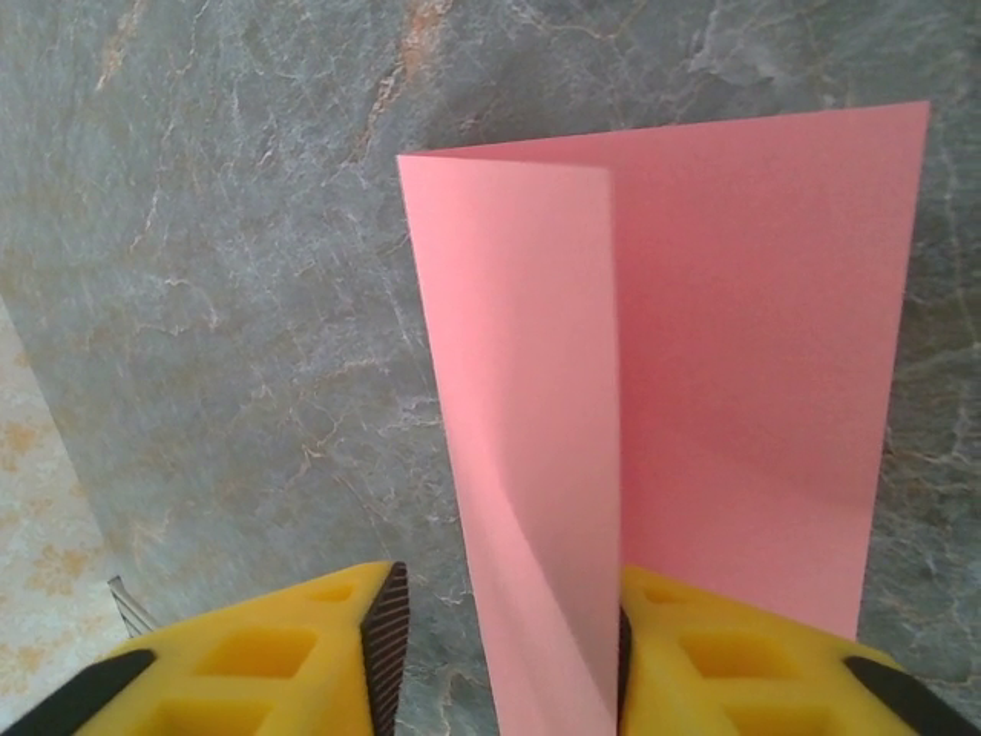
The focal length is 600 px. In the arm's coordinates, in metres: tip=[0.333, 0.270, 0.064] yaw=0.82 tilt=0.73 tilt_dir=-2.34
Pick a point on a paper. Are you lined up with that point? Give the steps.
Paper: pixel (662, 305)
Spot straight below the gripper: (630, 475)
Gap right in the image: about 0.001 m
Gap up in the image: about 0.037 m
Image right, in the arm's axes = (cos(yaw), sin(yaw)) = (cos(0.82), sin(0.82)) = (0.682, 0.731)
Image up, in the arm's axes = (-sin(yaw), cos(yaw)) = (-0.731, 0.682)
Move = gap right * image right + gap up * image up = 0.001 * (0.682, 0.731) + 0.037 * (-0.731, 0.682) = (-0.026, 0.026) m
New position = tip + move = (0.333, 0.270) + (-0.026, 0.026) = (0.307, 0.296) m
Distance to move = sqrt((-0.026)^2 + 0.026^2) = 0.037 m
Lined up (within 0.02 m)? 0.037 >= 0.02, so no
